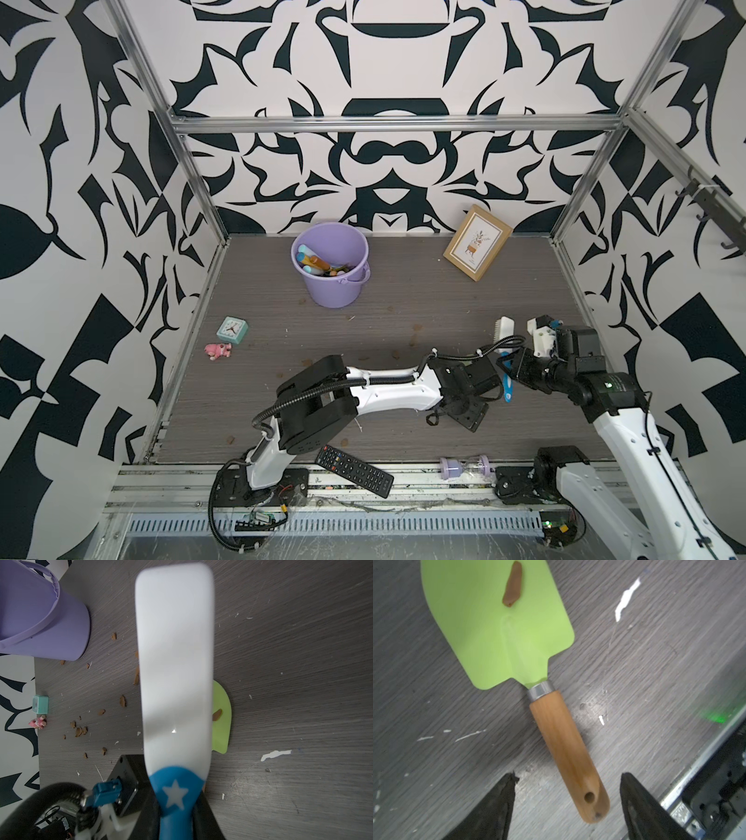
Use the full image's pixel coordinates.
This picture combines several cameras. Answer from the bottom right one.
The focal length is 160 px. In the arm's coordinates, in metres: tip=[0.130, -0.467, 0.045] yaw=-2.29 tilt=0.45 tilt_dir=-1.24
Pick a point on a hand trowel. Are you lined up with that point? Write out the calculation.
Hand trowel: pixel (559, 734)
Going straight down, the gripper lands at: (565, 783)
Gap right in the image ~ -0.003 m
Gap up in the image ~ 0.029 m
Image right, in the arm's axes = (cos(yaw), sin(yaw)) = (cos(-2.29), sin(-2.29)) = (-0.659, -0.752)
Image up, in the arm's axes = (-sin(yaw), cos(yaw)) = (0.752, -0.659)
Move = gap right * image right + gap up * image up = -0.003 * (-0.659, -0.752) + 0.029 * (0.752, -0.659) = (0.024, -0.017) m
New position = tip + move = (0.130, -0.467) + (0.024, -0.017) = (0.154, -0.484) m
Distance to move = sqrt(0.024**2 + (-0.017)**2) = 0.029 m
Lined up (within 0.02 m)? 0.029 >= 0.02, so no
